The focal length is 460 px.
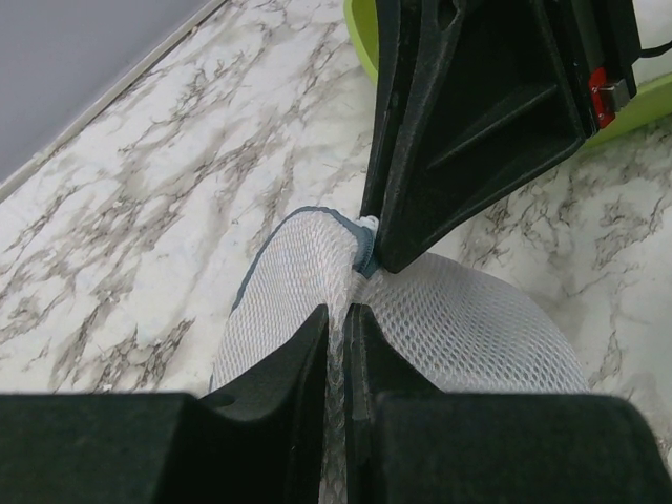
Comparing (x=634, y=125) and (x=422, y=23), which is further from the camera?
(x=634, y=125)

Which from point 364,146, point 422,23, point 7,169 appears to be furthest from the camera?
point 7,169

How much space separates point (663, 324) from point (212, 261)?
0.378 metres

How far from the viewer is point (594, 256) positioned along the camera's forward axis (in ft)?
1.146

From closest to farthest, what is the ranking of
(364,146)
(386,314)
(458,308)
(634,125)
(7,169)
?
(386,314), (458,308), (634,125), (364,146), (7,169)

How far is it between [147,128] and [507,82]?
1.678 ft

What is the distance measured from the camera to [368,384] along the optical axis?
0.080m

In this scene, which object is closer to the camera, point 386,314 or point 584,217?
point 386,314

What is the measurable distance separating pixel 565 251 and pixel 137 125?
50.3 cm

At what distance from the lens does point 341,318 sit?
5.15 inches

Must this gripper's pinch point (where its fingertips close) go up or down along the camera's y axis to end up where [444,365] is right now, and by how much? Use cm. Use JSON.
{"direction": "down", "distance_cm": 2.1}

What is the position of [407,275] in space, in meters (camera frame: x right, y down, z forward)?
(0.028, 0.009, 0.178)

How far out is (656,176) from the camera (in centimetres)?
36.9

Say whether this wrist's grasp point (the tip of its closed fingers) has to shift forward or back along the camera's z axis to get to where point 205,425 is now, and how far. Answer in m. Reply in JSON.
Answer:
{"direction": "back", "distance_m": 0.115}

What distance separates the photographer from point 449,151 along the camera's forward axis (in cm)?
14.7

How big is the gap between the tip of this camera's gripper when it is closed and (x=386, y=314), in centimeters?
2.0

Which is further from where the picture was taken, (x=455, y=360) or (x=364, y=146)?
(x=364, y=146)

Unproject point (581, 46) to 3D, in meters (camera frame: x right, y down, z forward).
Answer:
(0.074, -0.062, 0.133)

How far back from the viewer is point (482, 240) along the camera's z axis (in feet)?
1.248

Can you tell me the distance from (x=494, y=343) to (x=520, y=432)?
16.2 cm

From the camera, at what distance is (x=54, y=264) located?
0.490 metres

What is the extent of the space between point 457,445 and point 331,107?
50.2cm

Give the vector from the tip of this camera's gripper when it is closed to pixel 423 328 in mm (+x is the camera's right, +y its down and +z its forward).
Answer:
(31, 8, 18)

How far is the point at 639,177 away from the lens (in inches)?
14.64

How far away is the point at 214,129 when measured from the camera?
0.532 m

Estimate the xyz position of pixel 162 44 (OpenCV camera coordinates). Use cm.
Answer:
(-24.0, -28.7, 64.5)

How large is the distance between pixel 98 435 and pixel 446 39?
13.0 cm
